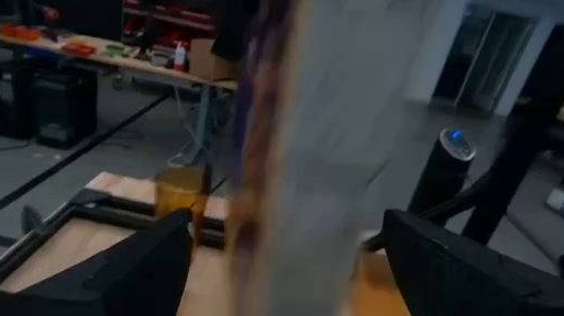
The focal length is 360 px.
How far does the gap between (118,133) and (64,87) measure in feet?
2.181

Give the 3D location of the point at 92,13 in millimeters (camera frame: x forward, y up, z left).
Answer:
(3716, 1551, 2028)

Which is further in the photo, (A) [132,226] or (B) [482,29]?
(B) [482,29]

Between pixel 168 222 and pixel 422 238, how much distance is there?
0.211ft

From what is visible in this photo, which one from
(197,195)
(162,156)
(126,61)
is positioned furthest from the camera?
(162,156)

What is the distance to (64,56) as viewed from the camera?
8.365ft

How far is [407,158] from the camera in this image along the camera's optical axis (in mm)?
3983

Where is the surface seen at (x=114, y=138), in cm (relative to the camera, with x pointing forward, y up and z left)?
(284.3, 15.7, 137.0)

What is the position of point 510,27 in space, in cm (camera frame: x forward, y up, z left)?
(517.1, 182.7, -320.4)

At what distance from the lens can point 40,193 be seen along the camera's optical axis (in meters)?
1.969

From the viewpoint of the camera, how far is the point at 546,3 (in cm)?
498.8

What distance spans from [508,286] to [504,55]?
20.762 feet

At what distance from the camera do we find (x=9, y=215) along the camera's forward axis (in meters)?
1.750

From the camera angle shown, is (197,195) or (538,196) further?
(538,196)

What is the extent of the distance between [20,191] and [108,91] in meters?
2.135

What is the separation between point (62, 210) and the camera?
631mm

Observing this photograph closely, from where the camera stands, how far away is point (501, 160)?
22.92 inches

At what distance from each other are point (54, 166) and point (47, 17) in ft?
4.212

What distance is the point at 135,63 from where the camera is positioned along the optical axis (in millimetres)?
2538

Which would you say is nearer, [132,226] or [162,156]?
[132,226]

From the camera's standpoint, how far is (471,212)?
657 millimetres

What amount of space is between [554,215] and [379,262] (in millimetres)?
3904

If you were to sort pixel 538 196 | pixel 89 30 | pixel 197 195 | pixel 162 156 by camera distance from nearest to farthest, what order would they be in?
1. pixel 197 195
2. pixel 162 156
3. pixel 89 30
4. pixel 538 196
